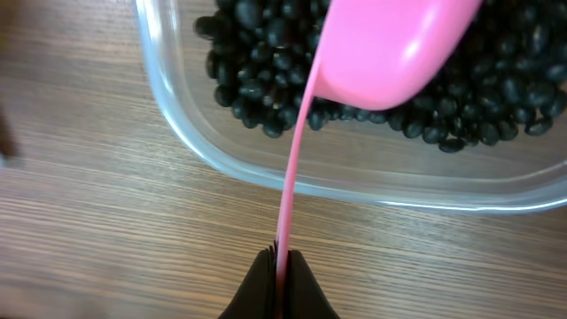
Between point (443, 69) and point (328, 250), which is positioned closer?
point (443, 69)

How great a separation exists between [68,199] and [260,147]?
0.581ft

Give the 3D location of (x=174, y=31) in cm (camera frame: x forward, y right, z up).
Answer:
(9.3, -3.4, 4.1)

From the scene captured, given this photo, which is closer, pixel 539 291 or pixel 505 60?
pixel 505 60

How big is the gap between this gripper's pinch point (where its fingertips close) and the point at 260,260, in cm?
1.4

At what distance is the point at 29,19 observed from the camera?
164mm

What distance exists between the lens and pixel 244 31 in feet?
0.359

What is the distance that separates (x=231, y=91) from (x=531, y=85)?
11.5 centimetres

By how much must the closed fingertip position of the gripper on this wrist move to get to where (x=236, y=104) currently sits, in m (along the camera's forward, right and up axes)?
(0.023, -0.018, 0.057)

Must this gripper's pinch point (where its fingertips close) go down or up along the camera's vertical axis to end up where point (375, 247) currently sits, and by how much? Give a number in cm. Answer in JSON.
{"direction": "down", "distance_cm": 3.4}

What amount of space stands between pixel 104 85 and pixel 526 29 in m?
0.215

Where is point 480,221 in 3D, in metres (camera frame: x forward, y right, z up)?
(0.196, 0.138, -0.043)

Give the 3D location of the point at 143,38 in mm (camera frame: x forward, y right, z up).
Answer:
(88, -42, 37)

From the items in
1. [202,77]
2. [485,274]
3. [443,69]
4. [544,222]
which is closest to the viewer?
[443,69]

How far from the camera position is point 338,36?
98mm

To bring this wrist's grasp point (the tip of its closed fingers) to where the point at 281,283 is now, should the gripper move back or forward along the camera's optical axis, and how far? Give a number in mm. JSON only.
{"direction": "back", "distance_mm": 19}

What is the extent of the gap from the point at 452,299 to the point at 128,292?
0.313 metres

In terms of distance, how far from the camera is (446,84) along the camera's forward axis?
122 mm

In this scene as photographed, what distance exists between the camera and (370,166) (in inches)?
7.28

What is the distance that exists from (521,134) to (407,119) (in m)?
0.086

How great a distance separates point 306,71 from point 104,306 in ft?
1.179

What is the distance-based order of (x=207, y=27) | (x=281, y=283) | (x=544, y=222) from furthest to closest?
(x=544, y=222) > (x=207, y=27) > (x=281, y=283)

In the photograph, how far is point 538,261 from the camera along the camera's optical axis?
0.208 meters

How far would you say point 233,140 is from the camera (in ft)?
0.618

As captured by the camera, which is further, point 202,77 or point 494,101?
point 202,77

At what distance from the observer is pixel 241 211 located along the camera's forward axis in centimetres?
21.9

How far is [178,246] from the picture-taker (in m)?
0.251
